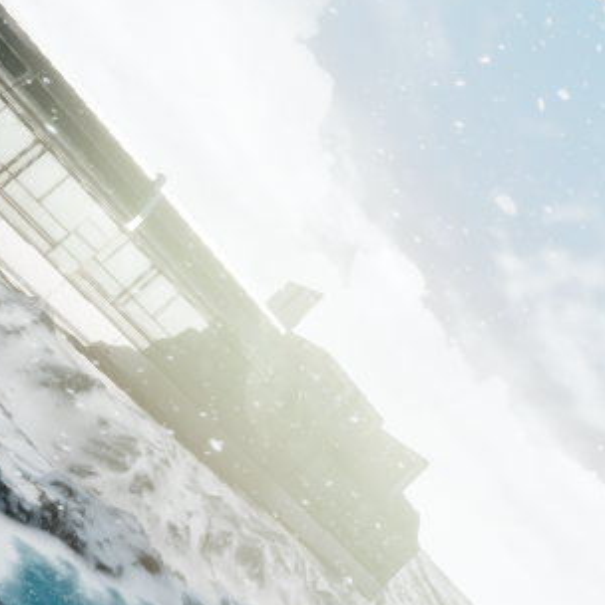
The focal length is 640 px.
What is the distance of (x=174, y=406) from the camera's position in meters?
17.2

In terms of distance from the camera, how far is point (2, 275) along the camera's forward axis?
599 inches

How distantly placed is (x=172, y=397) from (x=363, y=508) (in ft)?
24.7

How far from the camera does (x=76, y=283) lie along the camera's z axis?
15.8 meters

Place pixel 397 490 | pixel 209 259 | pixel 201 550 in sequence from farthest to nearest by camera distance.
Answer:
1. pixel 397 490
2. pixel 209 259
3. pixel 201 550

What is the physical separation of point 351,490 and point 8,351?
11.8 m

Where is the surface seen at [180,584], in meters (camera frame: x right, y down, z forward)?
(-2.06, 4.83, 10.46)

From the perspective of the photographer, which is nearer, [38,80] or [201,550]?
[201,550]

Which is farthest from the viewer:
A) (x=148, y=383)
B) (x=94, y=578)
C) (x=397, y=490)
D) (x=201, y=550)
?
(x=397, y=490)

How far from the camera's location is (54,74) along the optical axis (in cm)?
1754

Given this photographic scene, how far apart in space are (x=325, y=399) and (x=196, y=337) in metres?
4.52

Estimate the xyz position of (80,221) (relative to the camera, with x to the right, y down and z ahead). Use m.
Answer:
(-5.06, -1.71, 15.66)

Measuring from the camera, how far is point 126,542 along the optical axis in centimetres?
958

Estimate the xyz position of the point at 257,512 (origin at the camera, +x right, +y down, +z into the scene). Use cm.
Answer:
(-134, 657, 1910)

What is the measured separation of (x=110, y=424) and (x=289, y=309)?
45.3 ft

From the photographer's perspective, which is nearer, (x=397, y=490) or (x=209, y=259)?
(x=209, y=259)

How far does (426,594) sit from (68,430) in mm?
33322

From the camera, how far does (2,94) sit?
48.4 feet

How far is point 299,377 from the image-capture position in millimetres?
19753

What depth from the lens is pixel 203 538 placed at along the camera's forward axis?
12.0 meters

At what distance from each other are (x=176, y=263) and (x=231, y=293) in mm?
2845

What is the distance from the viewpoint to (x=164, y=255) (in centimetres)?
1701

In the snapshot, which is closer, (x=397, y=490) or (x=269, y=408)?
(x=269, y=408)
